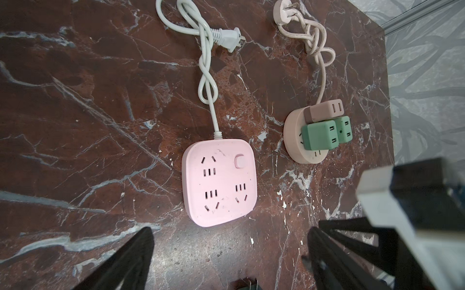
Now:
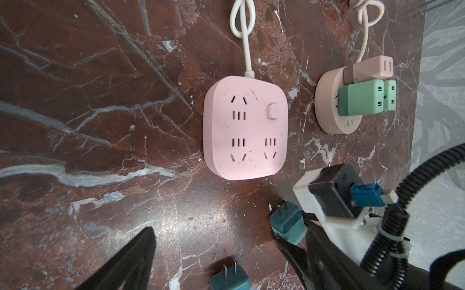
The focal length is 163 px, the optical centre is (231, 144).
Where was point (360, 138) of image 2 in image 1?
[335, 161]
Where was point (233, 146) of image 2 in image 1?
[207, 198]
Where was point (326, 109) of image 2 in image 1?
[293, 145]
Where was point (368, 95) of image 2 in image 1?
[322, 134]
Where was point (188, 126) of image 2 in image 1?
[170, 184]
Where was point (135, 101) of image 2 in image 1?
[124, 173]
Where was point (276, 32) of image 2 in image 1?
[240, 90]
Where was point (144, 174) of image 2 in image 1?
[134, 231]
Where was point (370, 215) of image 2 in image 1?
hidden
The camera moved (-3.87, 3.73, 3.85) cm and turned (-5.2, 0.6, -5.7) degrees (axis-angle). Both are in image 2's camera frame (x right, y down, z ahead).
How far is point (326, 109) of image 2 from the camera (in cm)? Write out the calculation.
Match in image 1: (293, 145)
Lens distortion: small
With the camera's turn undone = (293, 145) rotated by (5.2, -0.6, 5.7) degrees = (291, 136)
Disparity in x = 291 - 326 = -35 px
Pixels from centre = 291 - 231 = 60 px
Depth = (focal length * move right - pixels from centre * move ahead) / disparity = (163 * (-3.87) - 60 * 3.85) / (-35) = (-630.81 - 231) / (-35) = -861.81 / (-35) = 24.6 cm
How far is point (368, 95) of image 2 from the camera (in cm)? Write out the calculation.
Match in image 1: (322, 134)
Lens distortion: small
With the camera's turn undone = (322, 134) rotated by (5.2, -0.6, 5.7) degrees = (322, 128)
Disparity in x = 322 - 368 = -46 px
Pixels from centre = 322 - 231 = 91 px
Depth = (focal length * move right - pixels from centre * move ahead) / disparity = (163 * (-3.87) - 91 * 3.85) / (-46) = (-630.81 - 350.35) / (-46) = -981.16 / (-46) = 21.3 cm
